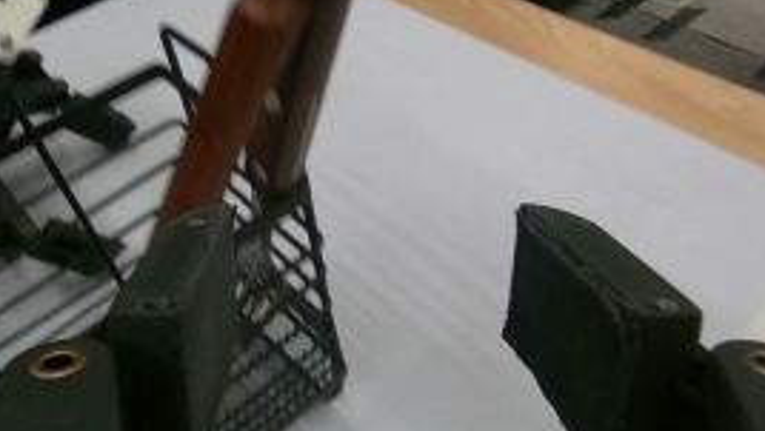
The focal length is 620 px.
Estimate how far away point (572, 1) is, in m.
1.665
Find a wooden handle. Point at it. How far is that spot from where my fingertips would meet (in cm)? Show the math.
Where the fingertips would meet: at (372, 261), depth: about 11.2 cm
Wooden handle: at (278, 49), depth: about 10.9 cm
Ahead = object depth - fingertip depth = 10.9 - 11.2 = -0.3 cm
Right of the fingertips: about -1.7 cm
Down from the fingertips: about -3.7 cm
Straight-line distance = sqrt(ahead^2 + right^2 + down^2) = sqrt((-0.3)^2 + (-1.7)^2 + (-3.7)^2) = 4.1 cm
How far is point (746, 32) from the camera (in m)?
1.527
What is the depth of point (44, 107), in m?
0.339
